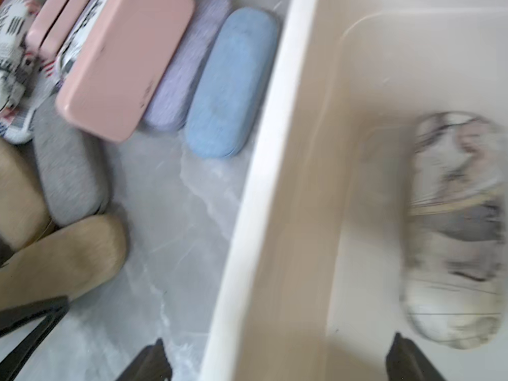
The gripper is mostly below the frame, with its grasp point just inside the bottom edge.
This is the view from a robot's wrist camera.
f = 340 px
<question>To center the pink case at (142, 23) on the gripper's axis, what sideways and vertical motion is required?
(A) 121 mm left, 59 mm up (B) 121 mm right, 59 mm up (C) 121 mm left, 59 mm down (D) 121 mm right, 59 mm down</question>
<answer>A</answer>
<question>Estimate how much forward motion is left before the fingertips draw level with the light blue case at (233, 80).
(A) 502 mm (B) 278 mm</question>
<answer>B</answer>
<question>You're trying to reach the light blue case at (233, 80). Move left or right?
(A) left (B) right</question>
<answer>A</answer>
